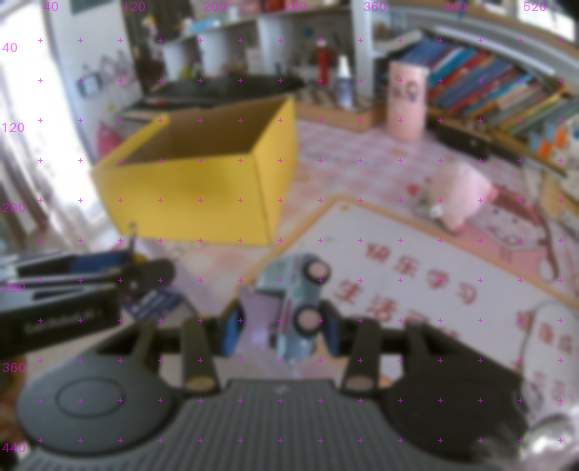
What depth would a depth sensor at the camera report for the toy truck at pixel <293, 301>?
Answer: 0.122 m
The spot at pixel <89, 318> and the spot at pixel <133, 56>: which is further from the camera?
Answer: The spot at pixel <133, 56>
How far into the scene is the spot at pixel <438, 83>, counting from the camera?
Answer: 0.514 m
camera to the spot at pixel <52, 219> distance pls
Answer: 2.008 m
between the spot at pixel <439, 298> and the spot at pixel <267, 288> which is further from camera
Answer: The spot at pixel <439, 298>
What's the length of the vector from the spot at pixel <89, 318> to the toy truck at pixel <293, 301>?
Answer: 0.092 m
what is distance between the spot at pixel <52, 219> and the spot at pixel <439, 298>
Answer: 3.054 m
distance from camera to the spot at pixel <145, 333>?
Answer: 0.077 m
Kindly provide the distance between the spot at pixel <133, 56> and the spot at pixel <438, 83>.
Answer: 2.574 m
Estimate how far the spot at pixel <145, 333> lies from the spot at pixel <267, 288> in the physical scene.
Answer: 0.067 m
